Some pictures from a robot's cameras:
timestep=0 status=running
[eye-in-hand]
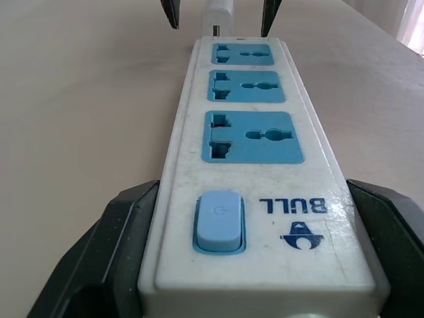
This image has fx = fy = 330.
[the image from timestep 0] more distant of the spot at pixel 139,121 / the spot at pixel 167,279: the spot at pixel 139,121
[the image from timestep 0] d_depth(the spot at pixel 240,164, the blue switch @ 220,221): 0.022 metres
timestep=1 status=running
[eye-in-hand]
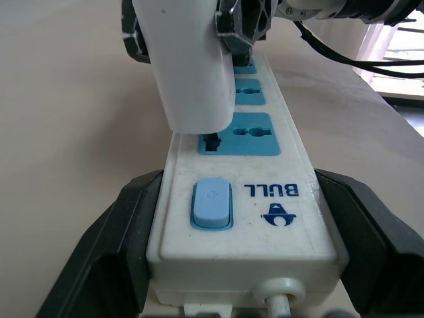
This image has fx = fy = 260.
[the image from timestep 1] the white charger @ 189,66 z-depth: 0.073 metres
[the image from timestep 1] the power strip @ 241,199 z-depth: 0.087 metres
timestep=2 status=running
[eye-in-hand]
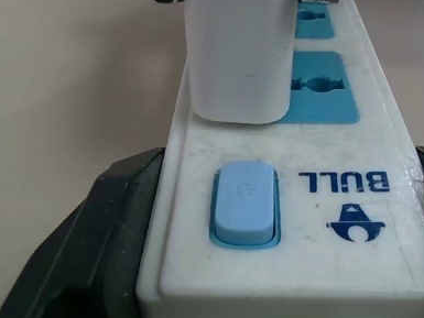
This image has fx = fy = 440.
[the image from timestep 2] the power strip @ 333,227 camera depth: 0.080 metres
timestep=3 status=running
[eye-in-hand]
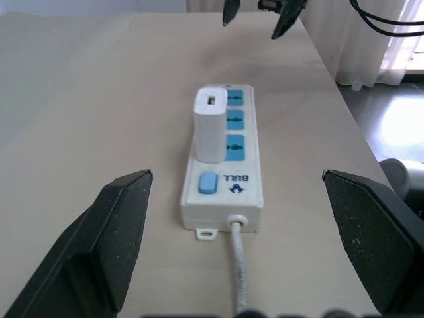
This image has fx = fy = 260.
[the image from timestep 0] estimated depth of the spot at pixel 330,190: 0.091 metres
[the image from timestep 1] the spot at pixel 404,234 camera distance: 0.061 metres
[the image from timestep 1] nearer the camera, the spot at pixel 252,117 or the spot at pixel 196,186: the spot at pixel 196,186
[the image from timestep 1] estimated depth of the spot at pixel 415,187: 0.157 metres
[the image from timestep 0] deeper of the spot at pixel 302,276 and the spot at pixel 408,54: the spot at pixel 408,54
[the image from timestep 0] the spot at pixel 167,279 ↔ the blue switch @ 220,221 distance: 0.019 metres
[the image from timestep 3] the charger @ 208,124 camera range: 0.179 metres
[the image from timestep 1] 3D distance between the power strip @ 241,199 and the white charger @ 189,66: 0.045 metres
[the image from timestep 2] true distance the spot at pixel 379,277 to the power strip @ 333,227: 0.012 metres
